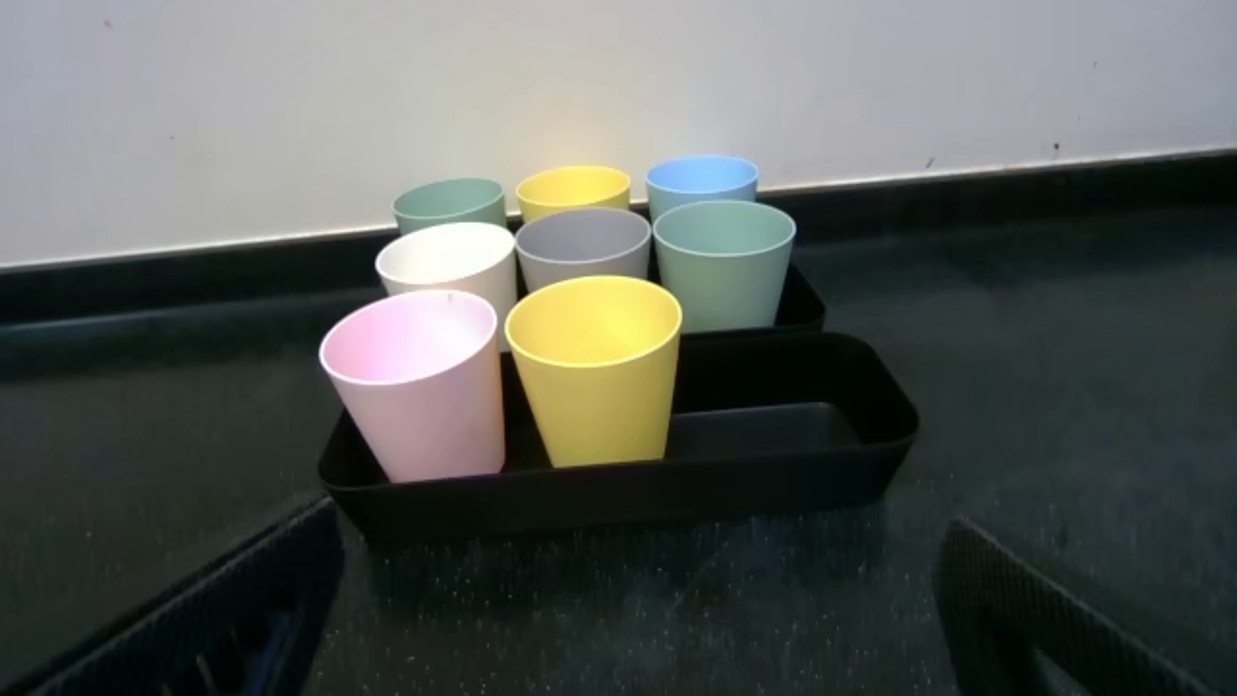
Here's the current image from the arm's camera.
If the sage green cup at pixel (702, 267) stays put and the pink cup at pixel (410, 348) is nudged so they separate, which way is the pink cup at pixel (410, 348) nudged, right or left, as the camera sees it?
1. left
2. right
1.
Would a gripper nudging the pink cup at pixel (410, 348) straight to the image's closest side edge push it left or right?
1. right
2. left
2.
